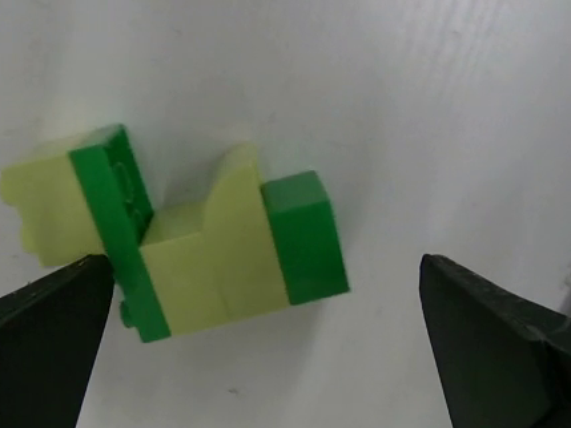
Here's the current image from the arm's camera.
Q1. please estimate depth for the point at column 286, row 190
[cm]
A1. 16.6 cm

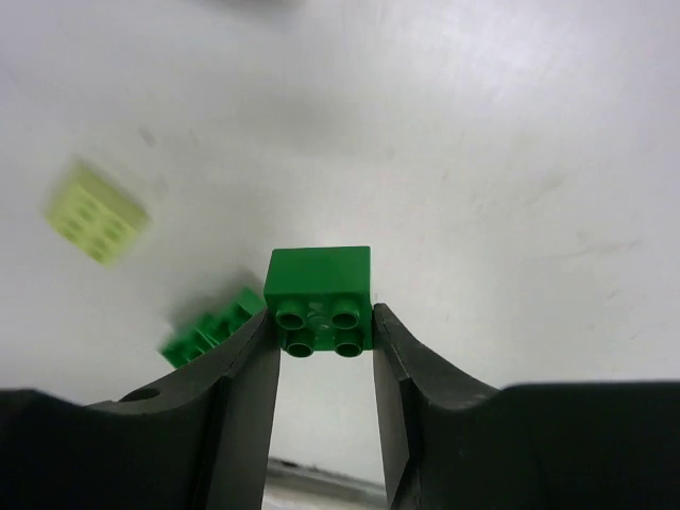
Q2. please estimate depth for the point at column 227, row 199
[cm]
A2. 23.6 cm

